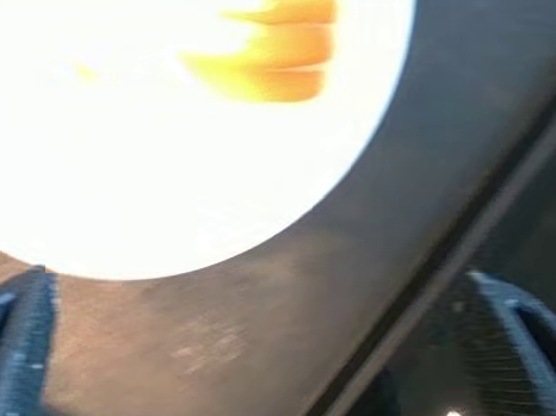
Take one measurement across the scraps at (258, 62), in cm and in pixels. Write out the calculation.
Actual size ≈ 2.2 cm
Opposite edges: (258, 7), (258, 101)
Apparent size = 101 - 7 = 94 px
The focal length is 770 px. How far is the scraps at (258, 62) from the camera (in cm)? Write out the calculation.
Distance from the camera = focal length * actual size / apparent size = 770 * 2.2 / 94 = 18.0 cm
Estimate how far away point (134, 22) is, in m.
0.187
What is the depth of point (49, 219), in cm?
18.5
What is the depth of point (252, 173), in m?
0.189
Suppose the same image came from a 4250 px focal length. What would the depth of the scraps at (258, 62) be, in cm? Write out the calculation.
Distance from the camera = focal length * actual size / apparent size = 4250 * 2.2 / 94 = 99.5 cm
